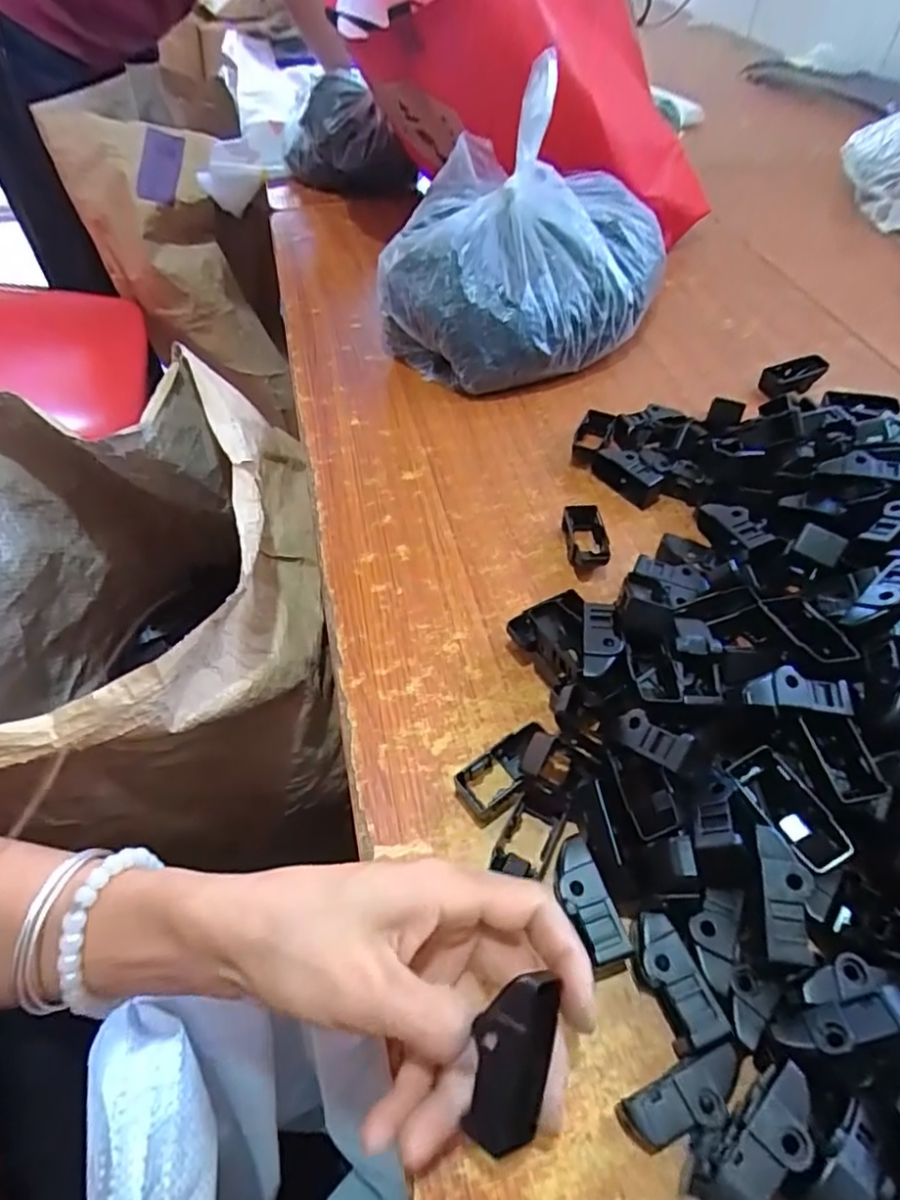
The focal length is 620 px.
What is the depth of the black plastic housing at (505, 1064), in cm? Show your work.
Endpoints: (527, 973), (495, 1159)
Physical size ≈ 6.3 cm
Size in the image = √((527 − 495)² + (1159 − 973)²) = 189 px
Distance = focal length × physical size / size in the image = 620 × 6.3 / 189 = 20.7 cm
